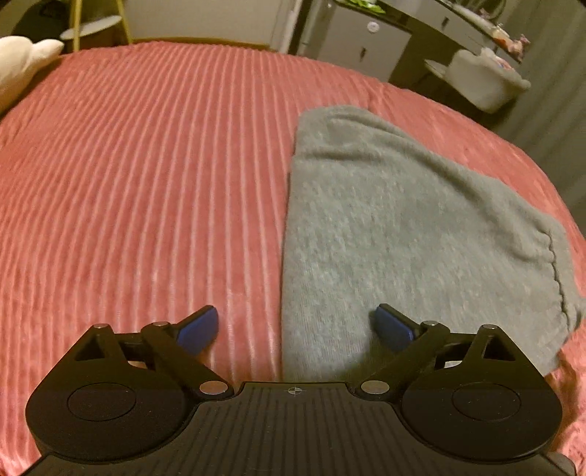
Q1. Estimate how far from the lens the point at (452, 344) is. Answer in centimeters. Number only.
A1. 8.0

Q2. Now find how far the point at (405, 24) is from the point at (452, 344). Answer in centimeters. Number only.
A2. 170.1

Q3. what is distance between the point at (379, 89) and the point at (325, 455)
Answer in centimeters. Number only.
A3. 51.6

